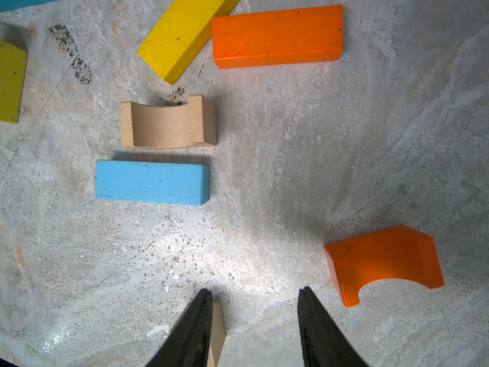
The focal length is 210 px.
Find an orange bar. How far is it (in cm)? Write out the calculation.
Pixel: (297, 36)
Edge pixels: (213, 41), (342, 32)
Apparent span = √((342 − 213)² + (41 − 32)²) = 129 px
Actual span ≈ 8.9 cm
Depth = focal length × actual span ÷ apparent span = 210 × 8.9 ÷ 129 = 14.5 cm
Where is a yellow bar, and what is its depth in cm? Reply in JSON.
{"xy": [181, 33], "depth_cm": 14.9}
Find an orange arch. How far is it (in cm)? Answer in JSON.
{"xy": [395, 253], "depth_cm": 13.9}
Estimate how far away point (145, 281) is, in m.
0.175
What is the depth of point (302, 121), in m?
0.157
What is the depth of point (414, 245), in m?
0.129
